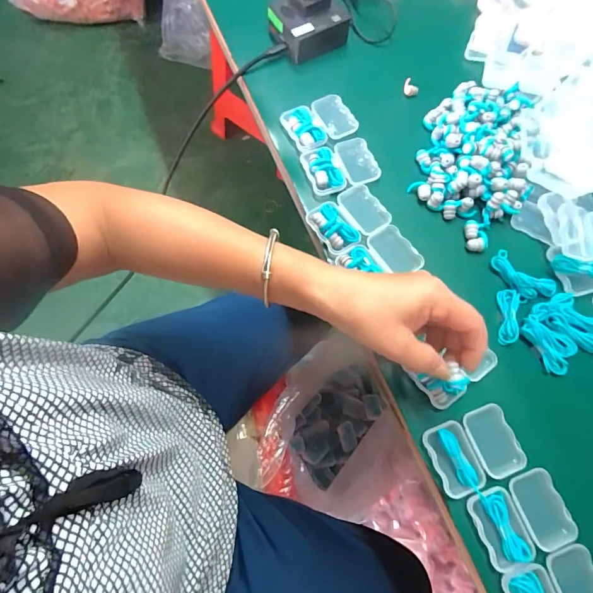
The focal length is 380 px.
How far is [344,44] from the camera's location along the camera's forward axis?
485 mm

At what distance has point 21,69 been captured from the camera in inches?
56.07

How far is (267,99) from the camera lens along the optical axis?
46.8cm

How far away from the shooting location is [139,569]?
0.262m

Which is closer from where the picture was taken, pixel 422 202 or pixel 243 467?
pixel 422 202

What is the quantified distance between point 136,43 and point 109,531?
5.921ft

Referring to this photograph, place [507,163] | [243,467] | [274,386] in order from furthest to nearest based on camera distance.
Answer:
[274,386], [243,467], [507,163]

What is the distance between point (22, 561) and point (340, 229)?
0.328m

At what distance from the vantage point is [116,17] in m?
1.515

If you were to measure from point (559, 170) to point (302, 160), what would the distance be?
261 mm

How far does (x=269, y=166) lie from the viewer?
1313mm

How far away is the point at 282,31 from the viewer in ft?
1.499

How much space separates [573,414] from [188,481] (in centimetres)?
36.5

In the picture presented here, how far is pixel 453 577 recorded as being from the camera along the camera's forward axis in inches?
32.20

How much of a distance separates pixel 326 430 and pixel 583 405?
1.629 ft

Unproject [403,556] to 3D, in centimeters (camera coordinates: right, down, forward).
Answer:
(14.8, 36.0, 52.9)

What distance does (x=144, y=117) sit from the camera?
1368mm

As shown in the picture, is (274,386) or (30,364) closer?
(30,364)

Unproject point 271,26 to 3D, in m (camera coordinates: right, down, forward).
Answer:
(-0.030, -0.325, 0.460)

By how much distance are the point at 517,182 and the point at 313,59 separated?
28.5 cm

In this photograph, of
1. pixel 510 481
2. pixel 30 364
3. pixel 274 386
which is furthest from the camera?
pixel 274 386

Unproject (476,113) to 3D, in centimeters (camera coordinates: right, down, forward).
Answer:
(19.7, -20.0, 41.9)

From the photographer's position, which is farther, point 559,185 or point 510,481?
point 559,185
